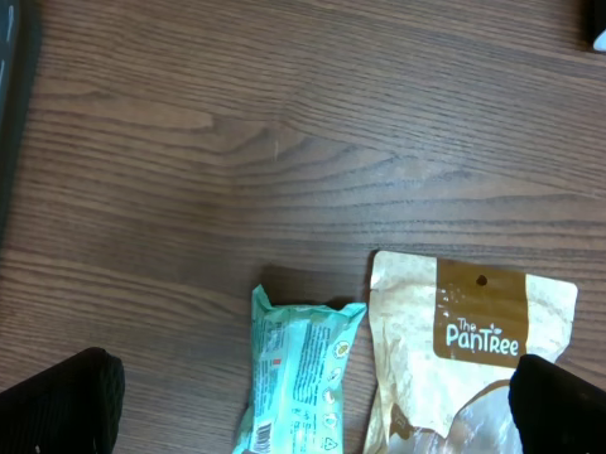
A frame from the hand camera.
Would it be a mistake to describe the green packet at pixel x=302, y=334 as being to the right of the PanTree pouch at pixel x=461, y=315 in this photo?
Yes
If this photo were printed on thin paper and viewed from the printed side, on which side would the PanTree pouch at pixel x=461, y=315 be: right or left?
Right
